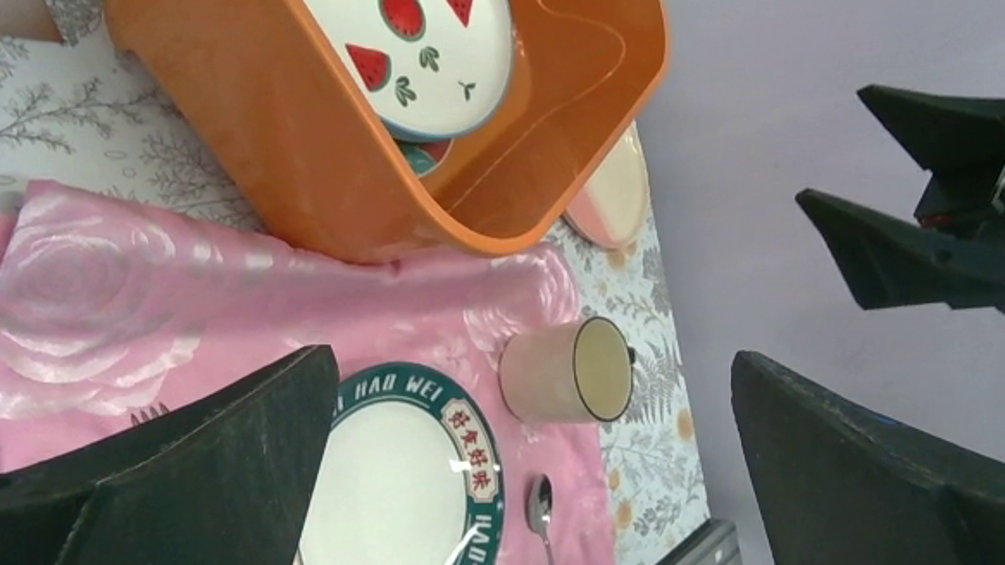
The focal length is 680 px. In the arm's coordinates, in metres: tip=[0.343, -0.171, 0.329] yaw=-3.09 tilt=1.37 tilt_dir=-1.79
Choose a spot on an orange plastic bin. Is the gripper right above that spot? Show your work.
Orange plastic bin: pixel (204, 7)
Spot straight below the gripper: (45, 450)
Offset right in the picture ~ -0.015 m, after correcting for the viewing angle (in raw pixels, the point is right of the landing spot)
Offset up in the picture ~ 0.195 m
Picture right, in the arm's axes = (cos(yaw), sin(yaw)) = (cos(-3.09), sin(-3.09)) = (-0.999, -0.052)
Picture up, in the arm's axes = (-sin(yaw), cos(yaw)) = (0.052, -0.999)
Move = offset right * picture right + offset up * picture up = -0.015 * (-0.999, -0.052) + 0.195 * (0.052, -0.999) = (0.025, -0.194) m
Goal = tip + move = (0.343, -0.171) + (0.025, -0.194) = (0.368, -0.365) m
Distance to move = sqrt(0.025**2 + (-0.194)**2) = 0.196 m
Lined up (within 0.02 m)? 0.196 >= 0.02, so no
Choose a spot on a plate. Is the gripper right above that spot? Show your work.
Plate: pixel (400, 541)
Spot straight below the gripper: (45, 450)
Offset right in the picture ~ 0.226 m
Offset up in the picture ~ -0.041 m
Picture right, in the arm's axes = (cos(yaw), sin(yaw)) = (cos(-3.09), sin(-3.09)) = (-0.999, -0.052)
Picture up, in the arm's axes = (-sin(yaw), cos(yaw)) = (0.052, -0.999)
Move = offset right * picture right + offset up * picture up = 0.226 * (-0.999, -0.052) + (-0.041) * (0.052, -0.999) = (-0.228, 0.029) m
Goal = tip + move = (0.343, -0.171) + (-0.228, 0.029) = (0.115, -0.142) m
Distance to move = sqrt((-0.228)**2 + 0.029**2) = 0.230 m
Lined up (within 0.02 m)? 0.230 >= 0.02, so no
